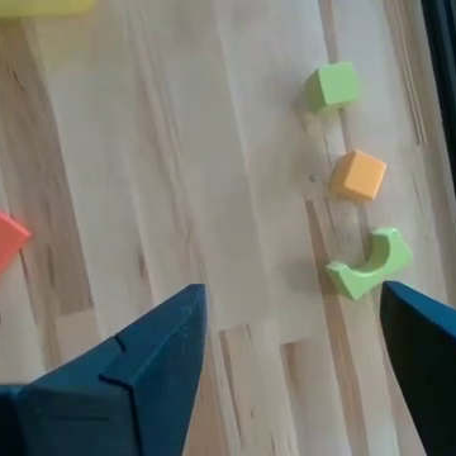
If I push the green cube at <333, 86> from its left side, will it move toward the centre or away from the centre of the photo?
Away from the centre.
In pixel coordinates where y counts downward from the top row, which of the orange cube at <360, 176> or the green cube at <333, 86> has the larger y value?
The orange cube.
